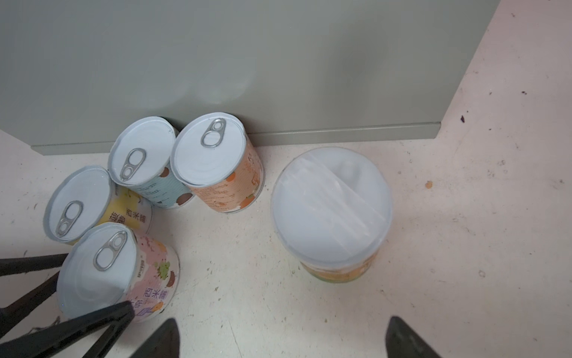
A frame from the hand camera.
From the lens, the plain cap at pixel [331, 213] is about 0.154 m away.
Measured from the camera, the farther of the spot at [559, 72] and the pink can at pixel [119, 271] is the spot at [559, 72].
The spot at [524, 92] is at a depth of 0.256 m.
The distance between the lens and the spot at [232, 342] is 0.213 m.
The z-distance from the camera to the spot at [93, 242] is 0.216 m.
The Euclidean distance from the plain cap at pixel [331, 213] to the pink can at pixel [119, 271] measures 0.175 m.
